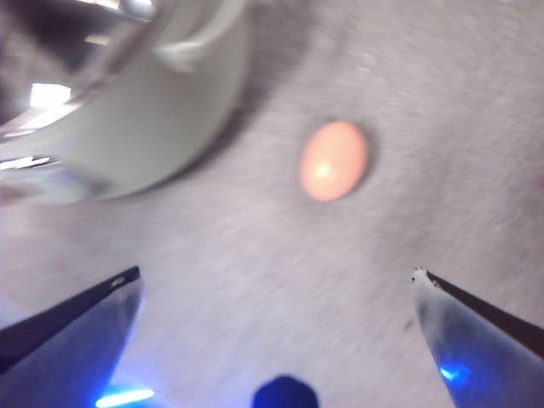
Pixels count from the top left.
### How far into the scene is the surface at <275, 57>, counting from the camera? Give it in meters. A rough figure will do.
Roughly 0.34 meters from the viewpoint.

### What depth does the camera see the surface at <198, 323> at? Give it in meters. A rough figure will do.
Close to 0.31 meters.

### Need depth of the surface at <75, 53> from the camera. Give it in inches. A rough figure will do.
I'd say 14 inches.

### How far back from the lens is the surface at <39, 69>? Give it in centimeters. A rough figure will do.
About 34 centimeters.

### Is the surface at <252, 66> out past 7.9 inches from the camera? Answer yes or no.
Yes

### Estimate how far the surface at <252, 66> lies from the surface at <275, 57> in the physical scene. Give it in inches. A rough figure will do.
I'd say 1 inch.

